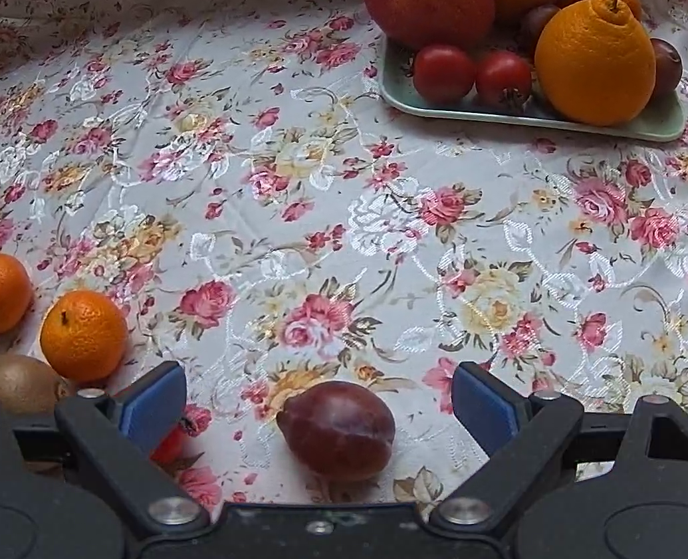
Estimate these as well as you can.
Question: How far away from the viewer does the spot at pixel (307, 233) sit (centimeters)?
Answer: From where the picture was taken, the spot at pixel (307, 233) is about 23.2 centimeters away.

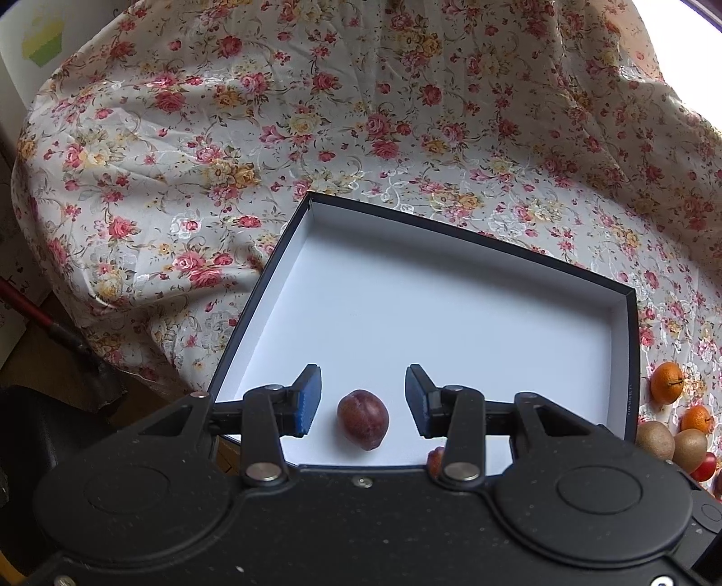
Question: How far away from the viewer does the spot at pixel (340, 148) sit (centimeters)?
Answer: From where the picture was taken, the spot at pixel (340, 148) is about 35.6 centimeters away.

